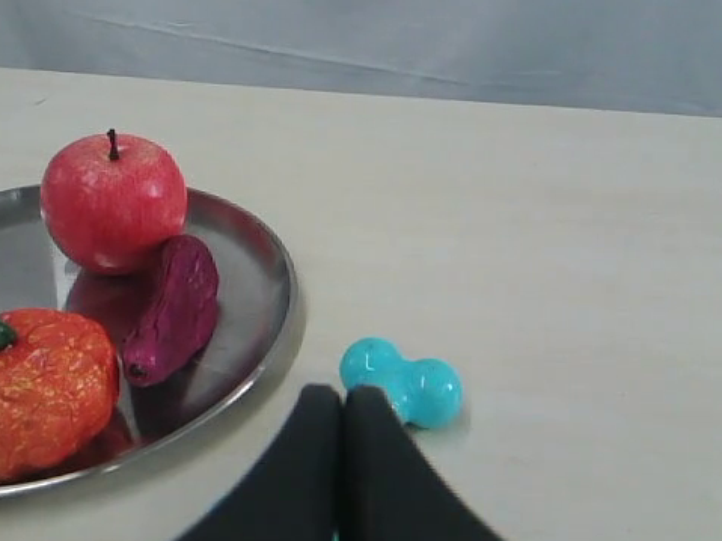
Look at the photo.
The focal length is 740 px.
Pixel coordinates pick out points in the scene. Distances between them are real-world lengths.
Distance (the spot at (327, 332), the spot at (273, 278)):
5 cm
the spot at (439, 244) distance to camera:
47 cm
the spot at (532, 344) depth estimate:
40 cm
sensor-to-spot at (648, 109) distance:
95 cm
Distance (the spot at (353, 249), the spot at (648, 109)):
64 cm
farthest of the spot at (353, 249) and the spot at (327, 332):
the spot at (353, 249)
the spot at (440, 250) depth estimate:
47 cm
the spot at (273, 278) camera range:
43 cm
